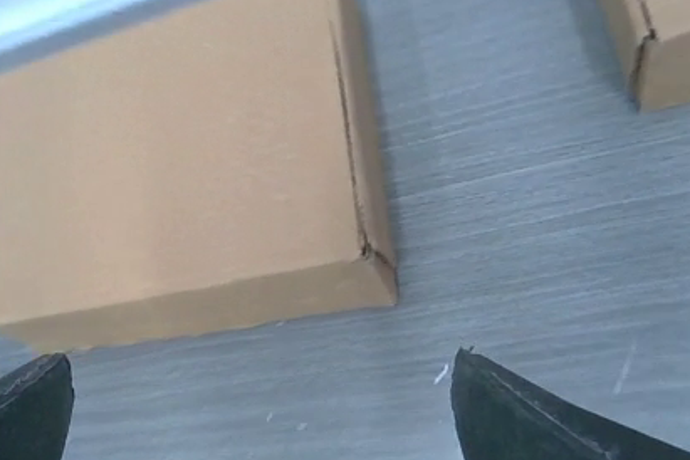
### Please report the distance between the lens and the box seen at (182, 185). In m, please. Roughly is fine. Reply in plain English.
From the lens, the box seen at (182, 185) is about 0.39 m away.

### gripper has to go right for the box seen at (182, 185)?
nope

